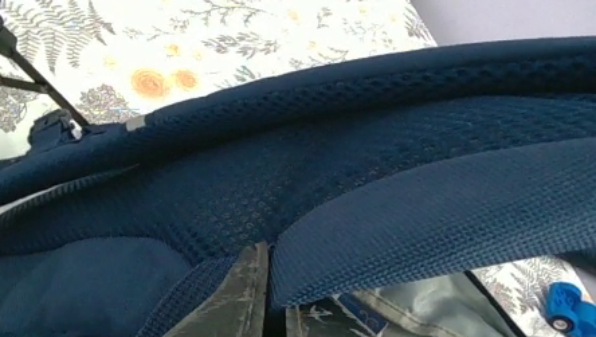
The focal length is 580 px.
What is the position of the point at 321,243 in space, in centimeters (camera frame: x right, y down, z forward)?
(0.5, 1.5, 11.6)

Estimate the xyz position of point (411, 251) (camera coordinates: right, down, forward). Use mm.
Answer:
(21, 16, 108)

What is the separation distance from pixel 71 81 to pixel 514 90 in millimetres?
458

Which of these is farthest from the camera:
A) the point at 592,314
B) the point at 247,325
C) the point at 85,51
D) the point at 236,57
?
the point at 592,314

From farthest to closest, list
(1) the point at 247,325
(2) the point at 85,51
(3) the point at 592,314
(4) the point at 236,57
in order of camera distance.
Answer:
(3) the point at 592,314
(4) the point at 236,57
(2) the point at 85,51
(1) the point at 247,325

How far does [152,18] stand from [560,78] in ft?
1.759

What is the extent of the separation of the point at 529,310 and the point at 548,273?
0.084 meters

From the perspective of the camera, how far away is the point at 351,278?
10.6 cm

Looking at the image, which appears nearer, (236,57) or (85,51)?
(85,51)

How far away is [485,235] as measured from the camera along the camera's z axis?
10.5 centimetres

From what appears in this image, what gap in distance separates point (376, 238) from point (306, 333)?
30 millimetres

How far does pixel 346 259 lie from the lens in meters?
0.109

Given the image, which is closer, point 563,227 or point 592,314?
point 563,227

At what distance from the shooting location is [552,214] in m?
0.103

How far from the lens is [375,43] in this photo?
0.809m

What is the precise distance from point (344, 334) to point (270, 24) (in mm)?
652

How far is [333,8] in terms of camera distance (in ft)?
2.618

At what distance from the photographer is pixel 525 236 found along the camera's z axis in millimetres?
104

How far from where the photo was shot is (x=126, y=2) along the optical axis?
0.599 meters

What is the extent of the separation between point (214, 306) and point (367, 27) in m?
0.759

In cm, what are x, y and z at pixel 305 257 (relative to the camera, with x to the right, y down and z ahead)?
(0.1, 1.8, 11.4)

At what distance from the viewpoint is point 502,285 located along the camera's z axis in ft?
2.273

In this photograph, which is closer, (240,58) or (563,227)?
(563,227)
